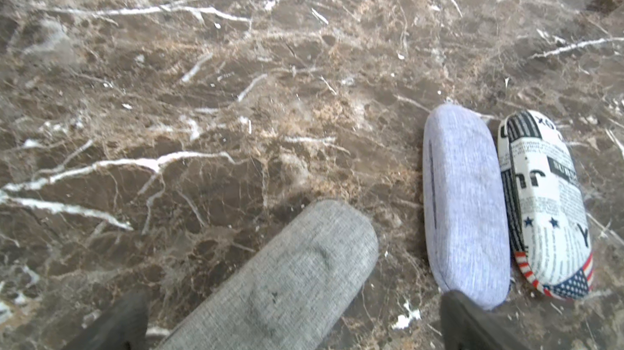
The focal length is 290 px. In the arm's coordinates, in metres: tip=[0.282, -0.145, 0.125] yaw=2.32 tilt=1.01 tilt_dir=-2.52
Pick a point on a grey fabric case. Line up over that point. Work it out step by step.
Grey fabric case: at (271, 302)
Spot straight below the gripper: (262, 315)
Offset right in the picture ≈ 0.005 m
Offset up in the picture ≈ 0.006 m
Picture right, in the arm's axes = (cos(yaw), sin(yaw)) = (cos(2.32), sin(2.32)) = (-0.681, 0.732)
Picture up, in the arm's axes = (-sin(yaw), cos(yaw)) = (-0.732, -0.681)
Move = offset right × picture right + offset up × picture up = 0.005 × (-0.681, 0.732) + 0.006 × (-0.732, -0.681) = (-0.008, 0.000) m
Target = tip + move = (0.282, -0.145) + (-0.008, 0.000) = (0.274, -0.145) m
Length of the move = √((-0.008)² + 0.000²) = 0.008 m
Lined up to begin with (within 0.02 m)? 0.008 < 0.02, so yes
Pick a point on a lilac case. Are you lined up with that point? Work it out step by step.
Lilac case: at (463, 199)
Spot straight below the gripper: (262, 315)
Offset right in the picture ≈ 0.147 m
Offset up in the picture ≈ 0.070 m
Picture right, in the arm's axes = (cos(yaw), sin(yaw)) = (cos(2.32), sin(2.32)) = (-0.681, 0.732)
Picture up, in the arm's axes = (-sin(yaw), cos(yaw)) = (-0.732, -0.681)
Move = offset right × picture right + offset up × picture up = 0.147 × (-0.681, 0.732) + 0.070 × (-0.732, -0.681) = (-0.151, 0.060) m
Target = tip + move = (0.282, -0.145) + (-0.151, 0.060) = (0.131, -0.085) m
Length of the move = √((-0.151)² + 0.060²) = 0.162 m
Lined up (within 0.02 m)? 0.162 ≥ 0.02, so no
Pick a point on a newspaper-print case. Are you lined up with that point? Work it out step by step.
Newspaper-print case: at (540, 199)
Spot straight below the gripper: (262, 315)
Offset right in the picture ≈ 0.222 m
Offset up in the picture ≈ 0.076 m
Picture right, in the arm's axes = (cos(yaw), sin(yaw)) = (cos(2.32), sin(2.32)) = (-0.681, 0.732)
Picture up, in the arm's axes = (-sin(yaw), cos(yaw)) = (-0.732, -0.681)
Move = offset right × picture right + offset up × picture up = 0.222 × (-0.681, 0.732) + 0.076 × (-0.732, -0.681) = (-0.207, 0.111) m
Target = tip + move = (0.282, -0.145) + (-0.207, 0.111) = (0.075, -0.034) m
Length of the move = √((-0.207)² + 0.111²) = 0.235 m
Lined up (within 0.02 m)? 0.235 ≥ 0.02, so no
